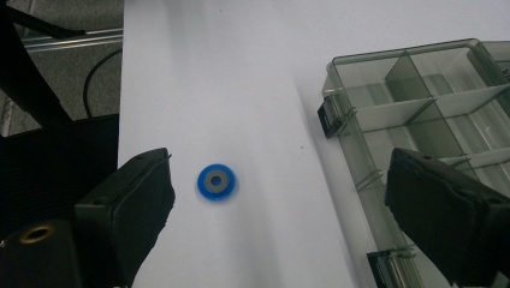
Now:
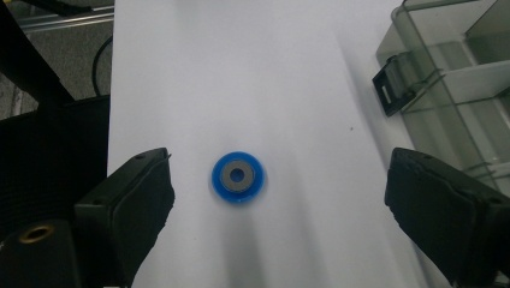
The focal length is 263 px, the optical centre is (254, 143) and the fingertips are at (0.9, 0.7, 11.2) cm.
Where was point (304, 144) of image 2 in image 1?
[267, 159]
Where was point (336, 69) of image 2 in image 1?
[291, 102]
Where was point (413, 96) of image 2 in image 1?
[340, 125]
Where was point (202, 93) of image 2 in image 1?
[191, 117]
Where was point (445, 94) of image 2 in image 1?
[356, 124]
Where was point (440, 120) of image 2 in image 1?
[357, 143]
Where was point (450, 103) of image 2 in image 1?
[359, 131]
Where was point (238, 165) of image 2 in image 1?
[217, 173]
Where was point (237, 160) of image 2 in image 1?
[216, 169]
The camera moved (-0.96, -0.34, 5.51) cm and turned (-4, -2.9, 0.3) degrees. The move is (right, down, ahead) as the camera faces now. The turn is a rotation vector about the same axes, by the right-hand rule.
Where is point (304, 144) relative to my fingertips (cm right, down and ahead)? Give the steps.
In image 1: (267, 159)
Lens distortion: small
With the camera's turn undone = (267, 159) rotated by (4, 2.9, -0.3) degrees = (280, 141)
Parallax in x = 280 − 304 = -24 px
Pixels from centre = 280 − 254 = 26 px
Depth = (focal length × move right − pixels from centre × move ahead) ÷ parallax = (263 × (-0.96) − 26 × 5.51) ÷ (-24) = (-252.48 − 143.26) ÷ (-24) = -395.74 ÷ (-24) = 16.5 cm
Right of the camera = (x − centre x) × depth ÷ focal length = (304 − 254) × 16.5 ÷ 263 = 3.1 cm
Down from the camera = (y − centre y) × depth ÷ focal length = (144 − 143) × 16.5 ÷ 263 = 0.1 cm
Offset = (right, down, depth) − fingertips = (3.1, 0.1, 16.5) − (0.9, 0.7, 11.2) = (2.2, -0.6, 5.3) cm
Between the fingers? no
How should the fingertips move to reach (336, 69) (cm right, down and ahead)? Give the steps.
In image 1: (291, 102)
Lens distortion: small
With the camera's turn undone = (291, 102) rotated by (4, 2.9, -0.3) degrees = (305, 82)
Parallax in x = 305 − 336 = -31 px
Pixels from centre = 305 − 254 = 51 px
Depth = (focal length × move right − pixels from centre × move ahead) ÷ parallax = (263 × (-0.96) − 51 × 5.51) ÷ (-31) = (-252.48 − 281.01) ÷ (-31) = -533.49 ÷ (-31) = 17.2 cm
Right of the camera = (x − centre x) × depth ÷ focal length = (336 − 254) × 17.2 ÷ 263 = 5.4 cm
Down from the camera = (y − centre y) × depth ÷ focal length = (69 − 143) × 17.2 ÷ 263 = -4.8 cm
Offset = (right, down, depth) − fingertips = (5.4, -4.8, 17.2) − (0.9, 0.7, 11.2) = (4.5, -5.5, 6.0) cm
Between the fingers? no
